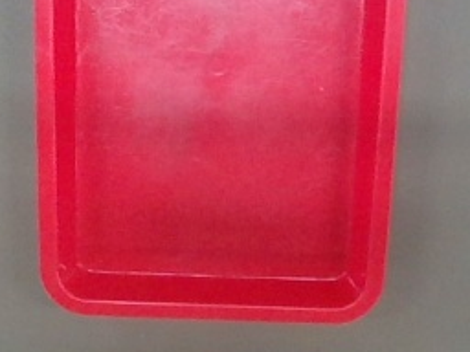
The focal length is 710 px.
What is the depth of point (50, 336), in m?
0.588
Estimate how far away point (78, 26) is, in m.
0.541
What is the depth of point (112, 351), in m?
0.589
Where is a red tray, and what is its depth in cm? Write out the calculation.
Position in the image: (224, 96)
Edge pixels: (37, 89), (399, 101)
Apparent size = √((399 − 37)² + (101 − 89)²) = 362 px
Real size ≈ 26.4 cm
Distance from the camera = focal length × real size / apparent size = 710 × 26.4 / 362 = 51.8 cm
